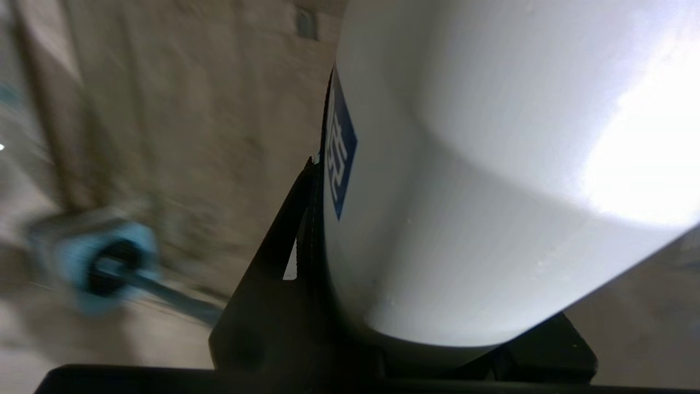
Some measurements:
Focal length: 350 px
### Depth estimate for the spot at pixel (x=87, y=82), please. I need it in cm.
51.7 centimetres

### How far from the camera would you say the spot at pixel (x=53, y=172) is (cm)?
52.1 centimetres

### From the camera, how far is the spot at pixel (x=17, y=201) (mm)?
492 millimetres

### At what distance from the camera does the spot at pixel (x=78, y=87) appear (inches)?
20.0 inches

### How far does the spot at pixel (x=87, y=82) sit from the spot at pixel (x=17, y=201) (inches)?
7.7 inches

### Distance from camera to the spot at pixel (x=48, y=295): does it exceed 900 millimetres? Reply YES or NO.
NO

